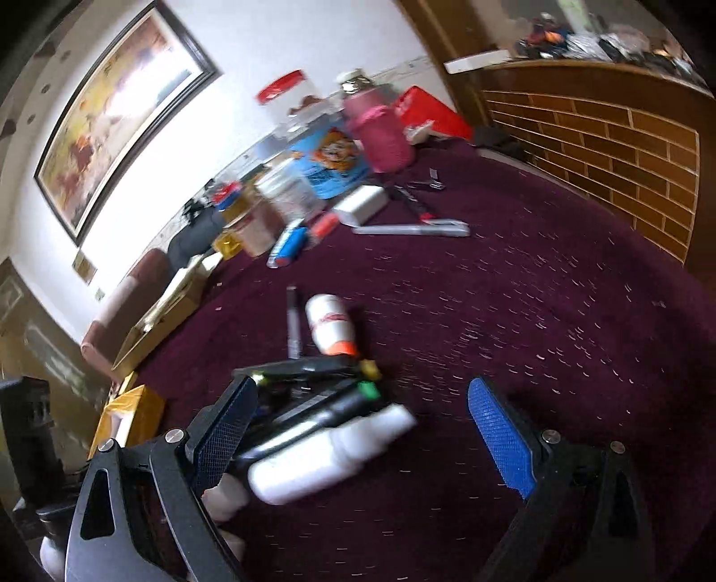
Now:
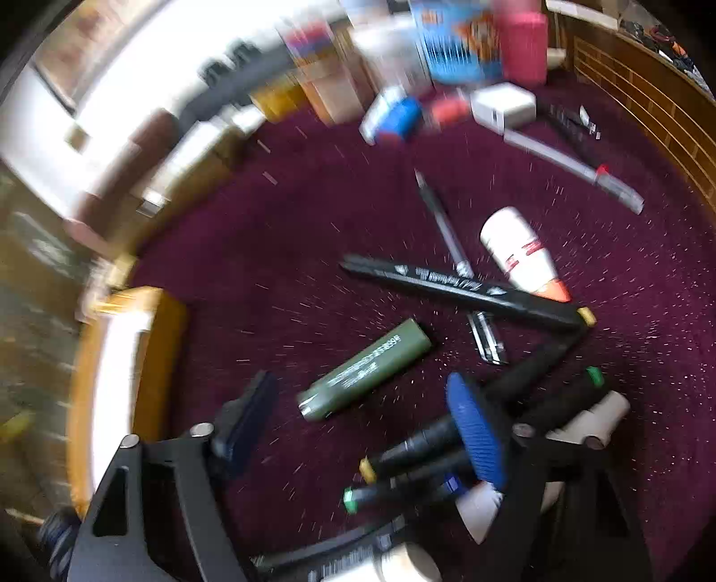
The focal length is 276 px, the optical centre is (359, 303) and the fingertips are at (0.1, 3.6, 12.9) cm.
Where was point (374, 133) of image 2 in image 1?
[275, 260]
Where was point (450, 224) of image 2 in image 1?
[298, 315]
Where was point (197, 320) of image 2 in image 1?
[168, 410]
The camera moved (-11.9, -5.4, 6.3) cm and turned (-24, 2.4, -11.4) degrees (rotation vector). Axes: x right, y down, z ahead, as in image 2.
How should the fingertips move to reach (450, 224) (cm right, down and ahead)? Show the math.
Same point in image 1: (298, 315)
Lens distortion: small
Corrected for the turn = (298, 315) rotated by (24, -2.4, 11.4) degrees = (291, 179)
Shift in x = 291 − 450 = -159 px
Pixels from centre = 291 − 359 = -68 px
Depth = (focal length × move right − pixels from centre × move ahead) ÷ shift = (276 × (-11.9) − (-68) × 6.3) ÷ (-159) = (-3284.4 − (-428.4)) ÷ (-159) = -2856 ÷ (-159) = 18.0 cm
Right of the camera ≈ 6.3 cm
Down from the camera ≈ -5.5 cm
From the fingertips = (right, down, depth) − fingertips = (6.3, -5.5, 18.0) − (0.1, 3.6, 12.9) = (6.2, -9.1, 5.1) cm
Is that point where the fingertips would close? no
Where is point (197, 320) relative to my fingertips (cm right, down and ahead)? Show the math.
Same point in image 1: (168, 410)
Lens distortion: too large to triangulate
Depth ≈ 22.9 cm
Right of the camera ≈ -15.4 cm
Down from the camera ≈ 1.6 cm
From the fingertips = (right, down, depth) − fingertips = (-15.4, 1.6, 22.9) − (0.1, 3.6, 12.9) = (-15.5, -2.0, 10.0) cm
Is that point where the fingertips would close? no
